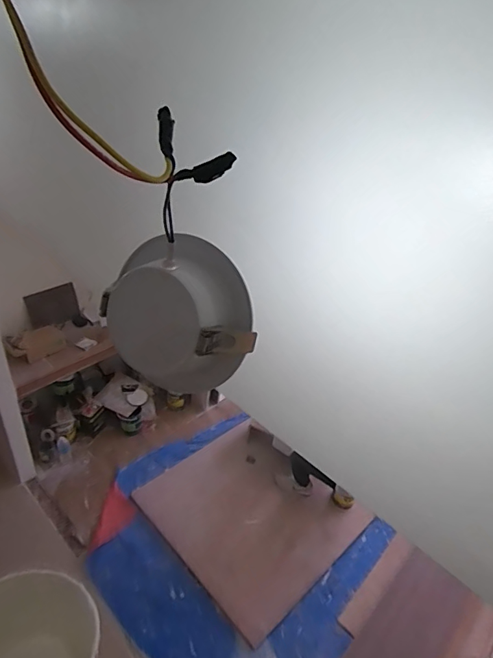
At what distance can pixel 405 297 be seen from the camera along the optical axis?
0.748 m

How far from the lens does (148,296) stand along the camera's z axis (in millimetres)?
283

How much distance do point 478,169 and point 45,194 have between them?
2.315 meters

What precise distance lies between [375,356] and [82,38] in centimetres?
88.1

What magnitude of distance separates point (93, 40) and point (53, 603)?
1.887 metres

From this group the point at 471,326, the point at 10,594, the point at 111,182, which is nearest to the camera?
the point at 471,326

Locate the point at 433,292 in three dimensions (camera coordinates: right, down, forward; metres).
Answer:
(0.297, -0.057, 0.714)

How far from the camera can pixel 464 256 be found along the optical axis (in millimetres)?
669

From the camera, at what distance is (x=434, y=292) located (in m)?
0.713

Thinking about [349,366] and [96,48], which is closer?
[349,366]

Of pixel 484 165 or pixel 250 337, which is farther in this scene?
pixel 484 165

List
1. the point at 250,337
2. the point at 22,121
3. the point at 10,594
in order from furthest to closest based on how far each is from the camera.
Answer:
1. the point at 22,121
2. the point at 10,594
3. the point at 250,337

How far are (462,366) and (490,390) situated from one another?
0.171ft

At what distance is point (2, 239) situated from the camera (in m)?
2.437

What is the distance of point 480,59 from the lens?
0.514 m

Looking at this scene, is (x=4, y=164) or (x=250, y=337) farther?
(x=4, y=164)

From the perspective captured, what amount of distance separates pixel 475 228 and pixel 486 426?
0.289m

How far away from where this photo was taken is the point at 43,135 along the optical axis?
2.035 meters

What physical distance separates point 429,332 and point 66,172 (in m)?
2.025

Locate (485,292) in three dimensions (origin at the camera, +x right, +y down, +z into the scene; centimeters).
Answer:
(35.0, -5.4, 65.9)

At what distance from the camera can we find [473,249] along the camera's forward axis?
0.656m

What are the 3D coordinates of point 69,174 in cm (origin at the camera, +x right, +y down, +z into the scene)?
(-89.4, -78.2, 227.6)

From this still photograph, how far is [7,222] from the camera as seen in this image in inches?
93.72
